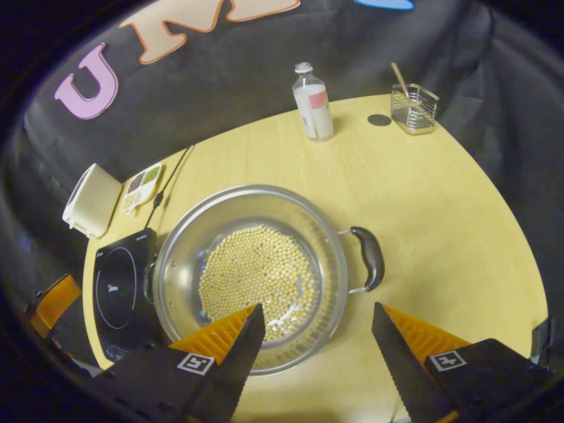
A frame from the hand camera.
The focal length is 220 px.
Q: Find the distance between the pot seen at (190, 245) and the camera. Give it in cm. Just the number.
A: 32.5
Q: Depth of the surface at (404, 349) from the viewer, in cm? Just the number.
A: 6.8
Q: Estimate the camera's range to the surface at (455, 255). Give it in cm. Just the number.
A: 21.7
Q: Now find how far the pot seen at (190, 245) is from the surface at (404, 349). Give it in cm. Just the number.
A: 33.1
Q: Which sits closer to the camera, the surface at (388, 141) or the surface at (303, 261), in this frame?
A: surface at (303, 261)
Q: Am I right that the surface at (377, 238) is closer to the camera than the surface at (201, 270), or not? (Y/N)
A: Y
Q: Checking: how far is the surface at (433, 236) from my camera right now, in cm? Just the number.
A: 24.4
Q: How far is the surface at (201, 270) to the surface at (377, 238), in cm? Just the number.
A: 28.7
